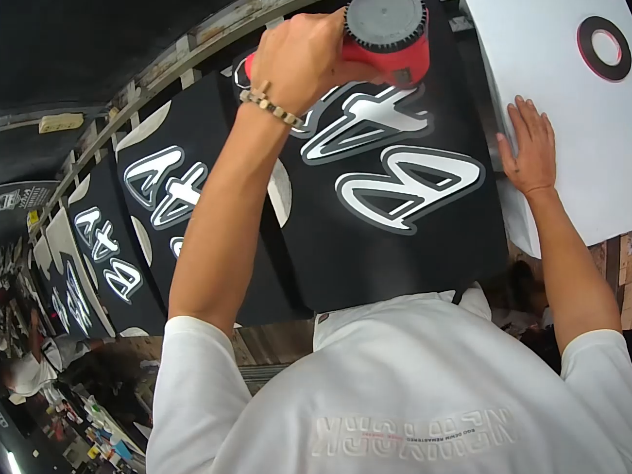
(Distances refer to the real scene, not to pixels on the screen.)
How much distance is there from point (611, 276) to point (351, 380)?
162.8 cm

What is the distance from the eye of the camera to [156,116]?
0.60 meters

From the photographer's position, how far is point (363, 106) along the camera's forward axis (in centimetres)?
47.5

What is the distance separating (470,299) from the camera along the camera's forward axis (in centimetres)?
51.2

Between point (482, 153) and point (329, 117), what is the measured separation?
0.28 m

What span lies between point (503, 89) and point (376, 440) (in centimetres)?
53.2

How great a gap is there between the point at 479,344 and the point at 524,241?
0.985ft

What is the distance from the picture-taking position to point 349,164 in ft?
1.70

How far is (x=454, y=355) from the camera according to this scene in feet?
0.95

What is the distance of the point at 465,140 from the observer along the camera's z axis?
0.44m

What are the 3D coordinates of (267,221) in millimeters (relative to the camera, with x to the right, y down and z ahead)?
(-97, -30, 592)

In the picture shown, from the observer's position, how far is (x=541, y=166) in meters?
0.37

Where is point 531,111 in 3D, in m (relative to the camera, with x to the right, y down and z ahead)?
(0.343, -0.213, 0.366)

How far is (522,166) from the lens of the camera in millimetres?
380

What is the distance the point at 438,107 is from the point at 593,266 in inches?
13.83

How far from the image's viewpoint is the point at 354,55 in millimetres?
265

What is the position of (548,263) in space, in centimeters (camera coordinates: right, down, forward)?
(30.9, 4.0, 31.3)
